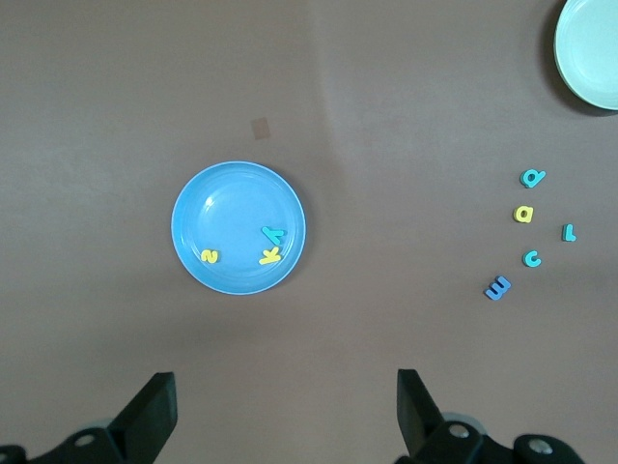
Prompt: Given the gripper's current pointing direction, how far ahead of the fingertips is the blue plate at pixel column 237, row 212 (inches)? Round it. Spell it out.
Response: Sixteen inches

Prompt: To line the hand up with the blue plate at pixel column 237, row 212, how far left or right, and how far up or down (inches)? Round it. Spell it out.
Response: Four inches left, two inches up

